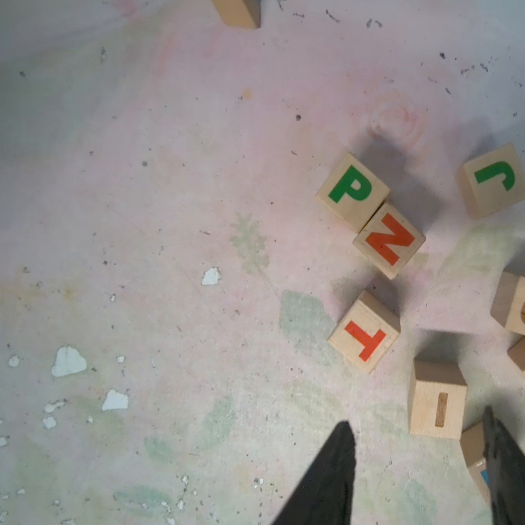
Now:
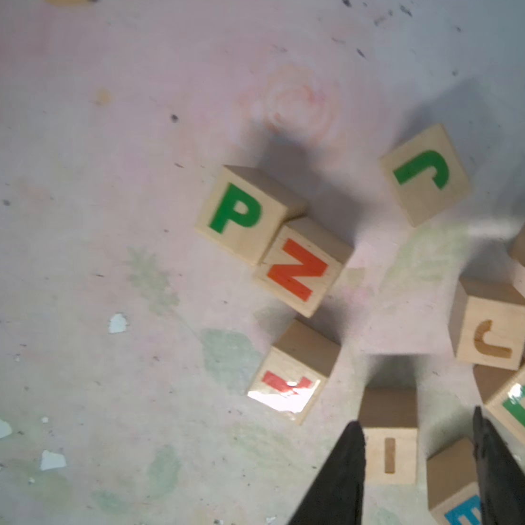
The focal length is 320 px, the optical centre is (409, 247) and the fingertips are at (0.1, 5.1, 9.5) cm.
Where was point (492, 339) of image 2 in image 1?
out of view
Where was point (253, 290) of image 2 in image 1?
[334, 261]
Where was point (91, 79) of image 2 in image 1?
[240, 80]
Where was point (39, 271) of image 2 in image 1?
[155, 223]
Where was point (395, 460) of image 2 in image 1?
[445, 415]
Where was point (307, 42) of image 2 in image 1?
[410, 78]
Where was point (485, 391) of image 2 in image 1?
[524, 360]
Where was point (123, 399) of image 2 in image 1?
[198, 347]
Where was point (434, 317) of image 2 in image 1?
[479, 302]
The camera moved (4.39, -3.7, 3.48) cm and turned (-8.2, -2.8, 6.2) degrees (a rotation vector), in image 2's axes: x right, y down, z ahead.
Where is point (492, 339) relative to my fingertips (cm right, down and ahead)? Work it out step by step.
In image 1: out of view, so can't triangulate
Estimated depth ≈ 14.1 cm
Right of the camera ≈ 3.6 cm
Down from the camera ≈ 3.8 cm
Offset = (right, down, depth) - fingertips = (3.6, 3.8, 14.1) - (0.1, 5.1, 9.5) = (3.5, -1.3, 4.6) cm
Between the fingers? no
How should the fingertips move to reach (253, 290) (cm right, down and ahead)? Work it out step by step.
In image 1: (334, 261)
Lens distortion: small
With the camera's turn undone = (334, 261) rotated by (8.2, 2.8, -6.2) degrees = (350, 222)
Disparity in x = 350 - 253 = 97 px
Pixels from centre = 350 - 409 = -59 px
Depth = (focal length × move right - pixels from centre × move ahead) / disparity = (320 × 4.39 - (-59) × 3.48) / 97 = (1404.8 - (-205.32)) / 97 = 1610.12 / 97 = 16.6 cm
Right of the camera = (x - centre x) × depth / focal length = (253 - 409) × 16.6 / 320 = -8.1 cm
Down from the camera = (y - centre y) × depth / focal length = (290 - 247) × 16.6 / 320 = 2.2 cm
Offset = (right, down, depth) - fingertips = (-8.1, 2.2, 16.6) - (0.1, 5.1, 9.5) = (-8.2, -2.9, 7.1) cm
Between the fingers? no
